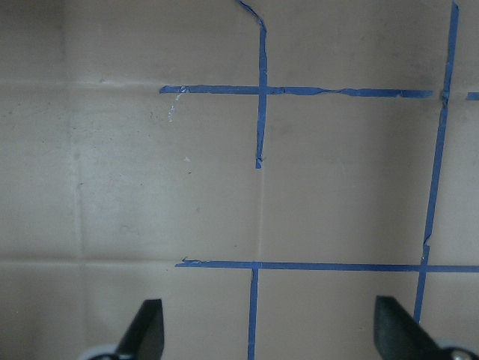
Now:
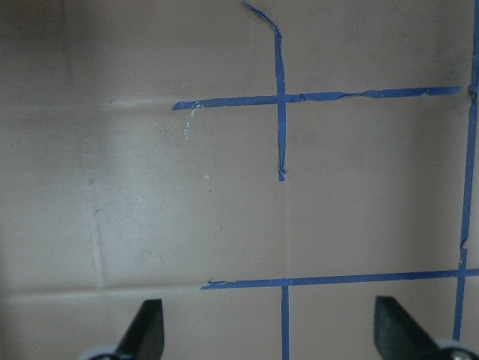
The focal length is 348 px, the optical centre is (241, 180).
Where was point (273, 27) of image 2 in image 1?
[259, 21]
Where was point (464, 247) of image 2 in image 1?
[427, 244]
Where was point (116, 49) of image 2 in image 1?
[109, 31]
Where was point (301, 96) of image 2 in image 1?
[281, 89]
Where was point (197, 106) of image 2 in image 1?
[183, 91]
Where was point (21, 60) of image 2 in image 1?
[18, 35]
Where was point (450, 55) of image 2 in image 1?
[424, 60]
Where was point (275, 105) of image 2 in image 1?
[257, 95]
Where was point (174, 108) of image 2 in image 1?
[160, 91]
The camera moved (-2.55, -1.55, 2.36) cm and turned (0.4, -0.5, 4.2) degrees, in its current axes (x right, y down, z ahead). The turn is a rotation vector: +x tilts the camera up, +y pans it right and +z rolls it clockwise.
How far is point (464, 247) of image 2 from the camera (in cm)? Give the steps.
In image 1: (427, 244)
Lens distortion: small
Without the rotation = (427, 244) rotated by (-0.4, 0.5, -4.2) degrees = (435, 233)
Parallax in x = 435 - 464 = -29 px
Pixels from centre = 435 - 241 = 194 px
Depth = (focal length × move right - pixels from centre × move ahead) / parallax = (348 × (-2.55) - 194 × 2.36) / (-29) = (-887.4 - 457.84) / (-29) = -1345.24 / (-29) = 46.4 cm
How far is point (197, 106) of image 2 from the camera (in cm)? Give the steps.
In image 1: (183, 91)
Lens distortion: small
Without the rotation = (183, 91) rotated by (-0.4, 0.5, -4.2) degrees = (180, 98)
Parallax in x = 180 - 197 = -17 px
Pixels from centre = 180 - 241 = -61 px
Depth = (focal length × move right - pixels from centre × move ahead) / parallax = (348 × (-2.55) - (-61) × 2.36) / (-17) = (-887.4 - (-143.96)) / (-17) = -743.44 / (-17) = 43.7 cm
